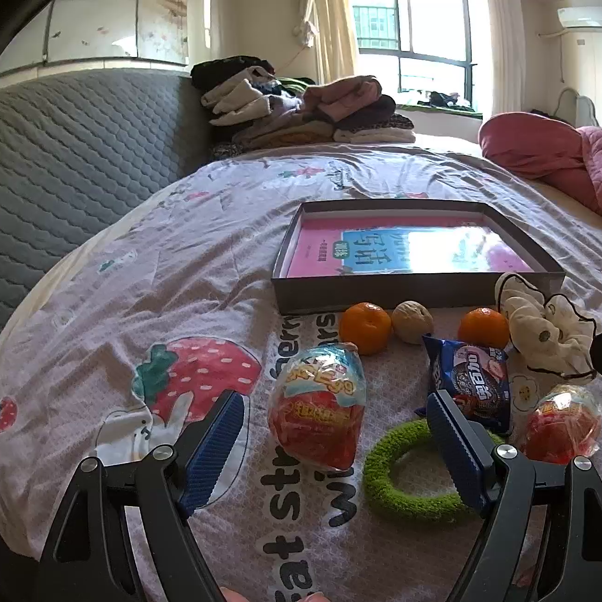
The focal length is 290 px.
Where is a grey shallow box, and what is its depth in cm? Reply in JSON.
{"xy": [389, 297], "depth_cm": 24.6}
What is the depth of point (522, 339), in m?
0.166
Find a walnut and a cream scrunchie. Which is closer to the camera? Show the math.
Walnut: pixel (411, 320), depth ~ 20.2 cm
Cream scrunchie: pixel (546, 334), depth ~ 15.5 cm
Depths: 15.5 < 20.2
Answer: cream scrunchie
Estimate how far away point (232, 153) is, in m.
1.112
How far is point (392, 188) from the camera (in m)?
0.532
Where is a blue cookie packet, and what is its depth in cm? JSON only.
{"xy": [473, 379], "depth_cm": 16.1}
